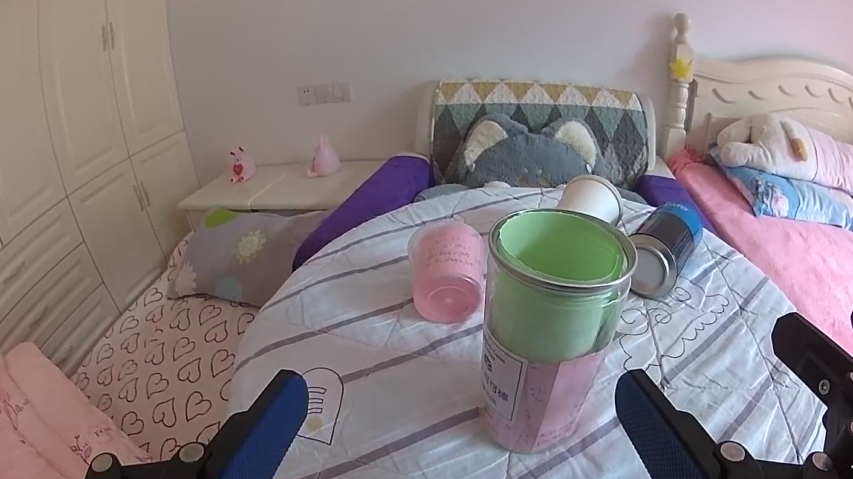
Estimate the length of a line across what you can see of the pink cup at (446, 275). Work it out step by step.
Physical size ≈ 8.6 cm
Opposite edges: (446, 221), (446, 324)
Size in pixels = 324 - 221 = 103 px
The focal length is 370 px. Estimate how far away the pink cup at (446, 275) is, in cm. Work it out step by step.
Depth = focal length * physical size / size in pixels = 370 * 8.6 / 103 = 30.9 cm
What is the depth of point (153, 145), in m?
1.294
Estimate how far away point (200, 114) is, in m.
1.410
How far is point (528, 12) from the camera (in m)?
0.995
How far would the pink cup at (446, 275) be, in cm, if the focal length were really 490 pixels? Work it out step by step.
Depth = focal length * physical size / size in pixels = 490 * 8.6 / 103 = 40.9 cm
